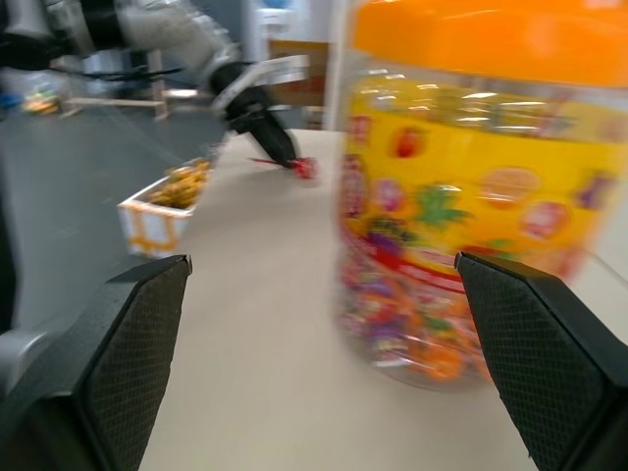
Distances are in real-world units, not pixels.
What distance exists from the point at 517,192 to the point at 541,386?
0.333ft

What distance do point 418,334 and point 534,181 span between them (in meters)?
0.10

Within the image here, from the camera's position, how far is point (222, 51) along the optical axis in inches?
17.20

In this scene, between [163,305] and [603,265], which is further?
[603,265]

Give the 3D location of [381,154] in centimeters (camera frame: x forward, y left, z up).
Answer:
(16.9, -3.2, 3.6)

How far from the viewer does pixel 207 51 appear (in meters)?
0.43

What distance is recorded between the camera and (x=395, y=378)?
225 mm

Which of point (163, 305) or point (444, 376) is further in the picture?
point (444, 376)

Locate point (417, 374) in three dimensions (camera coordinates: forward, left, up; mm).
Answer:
(218, -62, -80)

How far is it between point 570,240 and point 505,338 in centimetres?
11.1

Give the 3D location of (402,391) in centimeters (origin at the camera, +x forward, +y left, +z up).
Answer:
(21.8, -5.4, -8.9)

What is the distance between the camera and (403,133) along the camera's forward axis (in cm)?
15.7

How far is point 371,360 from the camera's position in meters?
0.24

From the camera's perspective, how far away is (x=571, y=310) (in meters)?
0.07

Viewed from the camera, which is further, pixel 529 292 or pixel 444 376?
pixel 444 376

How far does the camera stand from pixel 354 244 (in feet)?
0.68

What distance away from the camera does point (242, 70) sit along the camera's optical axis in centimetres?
44.2

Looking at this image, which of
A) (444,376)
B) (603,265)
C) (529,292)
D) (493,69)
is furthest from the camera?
(603,265)

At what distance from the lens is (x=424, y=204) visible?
0.16m

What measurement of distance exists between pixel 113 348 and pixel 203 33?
0.44m

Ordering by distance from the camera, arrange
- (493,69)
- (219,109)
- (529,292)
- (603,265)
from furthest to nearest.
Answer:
1. (219,109)
2. (603,265)
3. (493,69)
4. (529,292)

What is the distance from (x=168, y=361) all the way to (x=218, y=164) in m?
0.45
